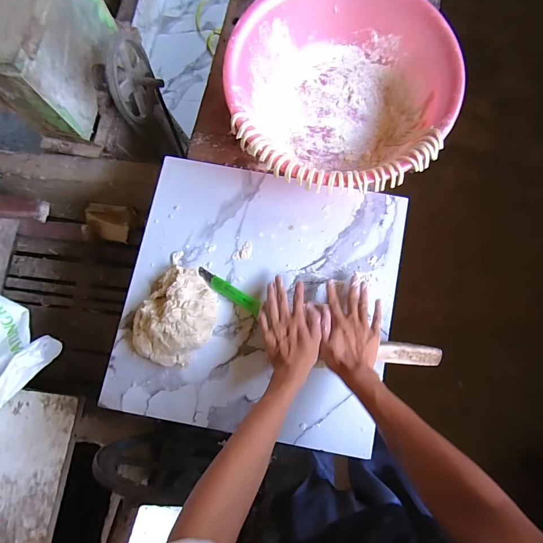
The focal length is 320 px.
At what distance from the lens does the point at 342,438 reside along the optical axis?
542 millimetres

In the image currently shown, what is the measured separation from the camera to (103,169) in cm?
97.9

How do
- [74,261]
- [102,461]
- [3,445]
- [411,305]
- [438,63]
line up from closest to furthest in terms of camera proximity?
1. [102,461]
2. [438,63]
3. [3,445]
4. [74,261]
5. [411,305]

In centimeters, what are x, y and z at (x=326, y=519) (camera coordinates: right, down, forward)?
(9.5, 42.2, 51.2)

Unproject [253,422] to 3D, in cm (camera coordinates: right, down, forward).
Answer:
(-2.2, 19.9, 41.3)

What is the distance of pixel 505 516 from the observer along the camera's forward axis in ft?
0.887

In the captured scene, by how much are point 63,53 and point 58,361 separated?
75.7 cm

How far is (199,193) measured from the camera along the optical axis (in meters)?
0.671

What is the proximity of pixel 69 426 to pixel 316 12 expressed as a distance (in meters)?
1.061

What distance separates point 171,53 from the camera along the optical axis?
1874 millimetres

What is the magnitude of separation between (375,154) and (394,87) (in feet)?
0.520

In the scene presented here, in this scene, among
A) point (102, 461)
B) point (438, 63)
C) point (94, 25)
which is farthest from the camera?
point (94, 25)

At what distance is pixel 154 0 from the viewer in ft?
6.049

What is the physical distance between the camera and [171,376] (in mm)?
598

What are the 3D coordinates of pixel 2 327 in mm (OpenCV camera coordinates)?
(-635, 141, 836)

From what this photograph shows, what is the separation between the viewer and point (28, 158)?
0.987m

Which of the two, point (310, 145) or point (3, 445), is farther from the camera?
point (3, 445)

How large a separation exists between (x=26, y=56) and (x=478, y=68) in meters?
2.104

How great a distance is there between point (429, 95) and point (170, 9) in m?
1.913

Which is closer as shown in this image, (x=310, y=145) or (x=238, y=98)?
(x=238, y=98)

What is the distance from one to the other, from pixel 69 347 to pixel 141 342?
50.4 cm

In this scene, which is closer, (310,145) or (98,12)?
(310,145)

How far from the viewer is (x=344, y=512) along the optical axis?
51.5 centimetres
